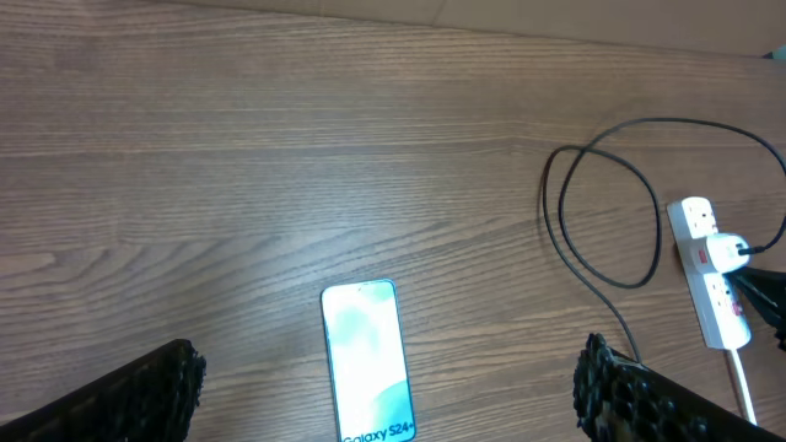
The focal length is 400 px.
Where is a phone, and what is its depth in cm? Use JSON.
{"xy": [372, 394], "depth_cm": 38.8}
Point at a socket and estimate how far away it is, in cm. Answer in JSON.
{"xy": [692, 215], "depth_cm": 54.9}
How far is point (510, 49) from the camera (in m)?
0.55
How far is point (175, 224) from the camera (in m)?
0.37
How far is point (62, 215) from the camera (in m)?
0.34
